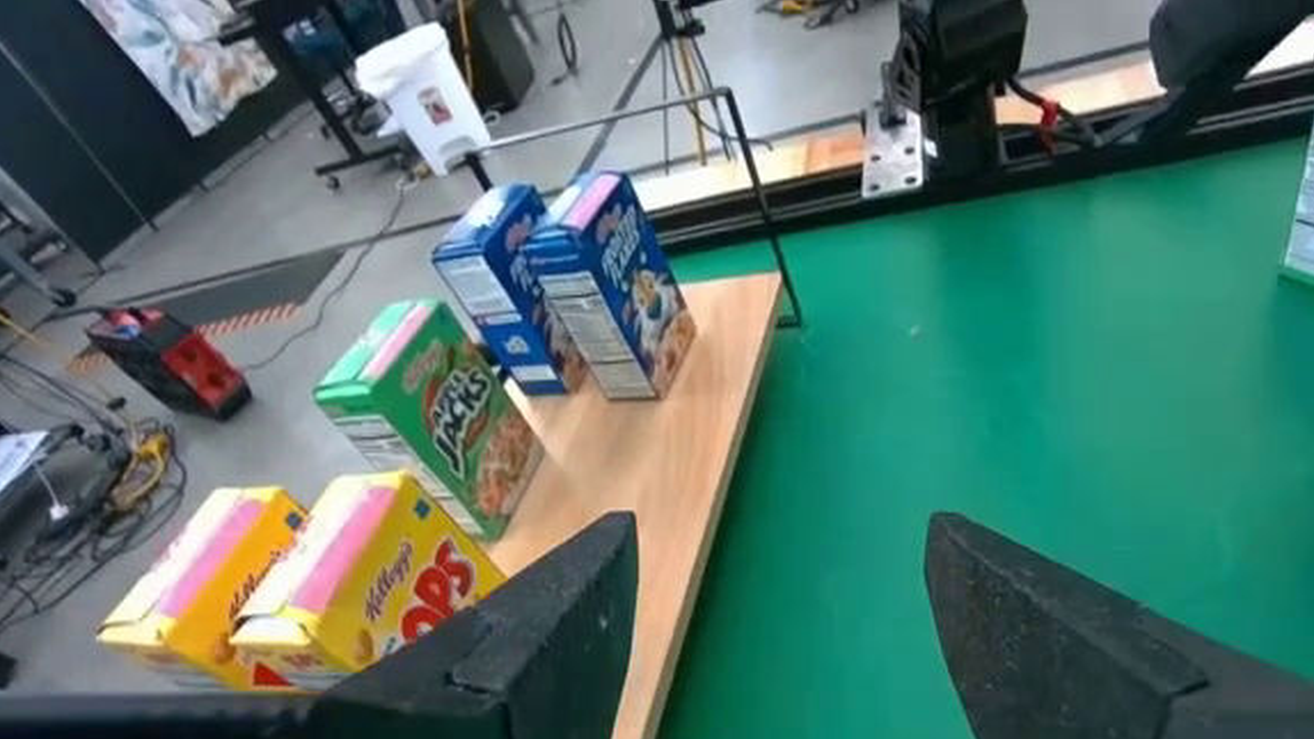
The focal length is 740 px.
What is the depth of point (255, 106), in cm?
510.2
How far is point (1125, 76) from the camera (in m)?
0.641
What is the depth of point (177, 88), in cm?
464.8
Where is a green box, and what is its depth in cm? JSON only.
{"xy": [413, 396], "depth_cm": 37.3}
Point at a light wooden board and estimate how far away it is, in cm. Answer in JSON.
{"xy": [642, 454], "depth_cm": 43.8}
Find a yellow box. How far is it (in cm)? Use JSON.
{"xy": [168, 625], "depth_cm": 26.5}
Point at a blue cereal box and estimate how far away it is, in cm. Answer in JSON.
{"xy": [477, 257], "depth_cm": 43.1}
